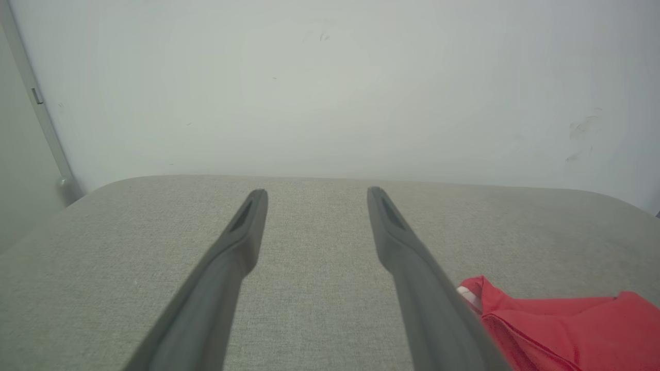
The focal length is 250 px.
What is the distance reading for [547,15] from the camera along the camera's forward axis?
0.552 m

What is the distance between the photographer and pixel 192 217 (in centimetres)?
34.5

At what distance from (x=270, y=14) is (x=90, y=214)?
47.9cm

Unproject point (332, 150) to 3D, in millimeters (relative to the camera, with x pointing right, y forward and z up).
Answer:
(7, 657, 67)

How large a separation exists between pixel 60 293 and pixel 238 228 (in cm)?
28.7

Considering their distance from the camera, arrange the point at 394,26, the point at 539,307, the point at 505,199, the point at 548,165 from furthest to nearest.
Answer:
the point at 548,165
the point at 394,26
the point at 505,199
the point at 539,307

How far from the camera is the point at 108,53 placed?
1.750 ft

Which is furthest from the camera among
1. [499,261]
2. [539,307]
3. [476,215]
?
[476,215]

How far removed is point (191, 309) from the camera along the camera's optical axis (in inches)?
2.42

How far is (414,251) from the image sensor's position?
73 millimetres

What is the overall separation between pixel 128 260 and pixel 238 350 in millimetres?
169

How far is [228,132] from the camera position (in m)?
0.625

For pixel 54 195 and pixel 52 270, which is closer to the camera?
pixel 52 270

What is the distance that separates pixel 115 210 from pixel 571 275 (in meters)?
0.607

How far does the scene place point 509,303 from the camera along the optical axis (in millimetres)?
223

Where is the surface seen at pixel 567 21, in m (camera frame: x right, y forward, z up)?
(0.554, 0.559, 0.360)

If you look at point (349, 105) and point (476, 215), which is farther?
point (349, 105)

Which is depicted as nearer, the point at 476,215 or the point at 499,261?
the point at 499,261

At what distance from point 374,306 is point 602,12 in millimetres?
850

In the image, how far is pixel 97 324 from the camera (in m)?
0.205

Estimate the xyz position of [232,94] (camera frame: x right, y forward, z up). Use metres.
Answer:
(-0.226, 0.587, 0.191)

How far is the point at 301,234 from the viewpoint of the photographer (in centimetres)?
32.6
